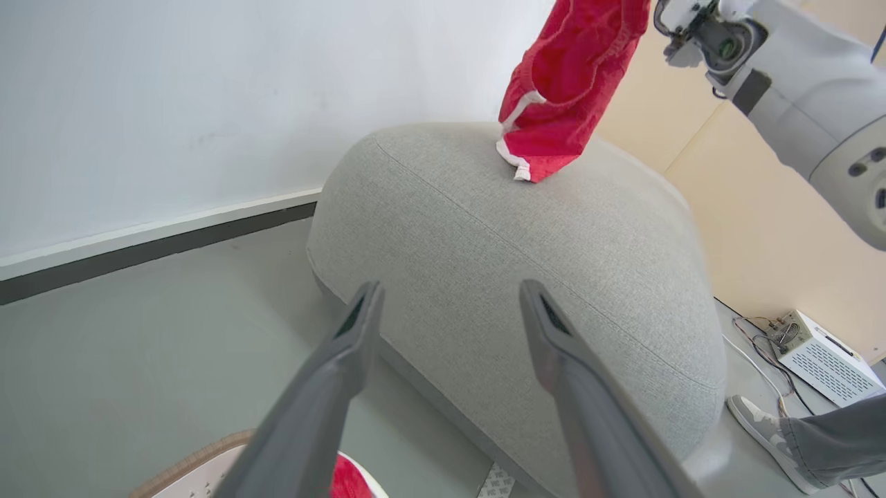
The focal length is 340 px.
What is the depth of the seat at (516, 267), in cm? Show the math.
Physical size ≈ 52.8 cm
Edges: (354, 146), (718, 419)
Size in pixels = √((718 - 354)² + (419 - 146)²) = 455 px
Distance from the camera = focal length · physical size / size in pixels = 340 · 52.8 / 455 = 39.5 cm
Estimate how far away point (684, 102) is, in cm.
127.7
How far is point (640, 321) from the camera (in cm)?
34.8
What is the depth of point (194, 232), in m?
0.56
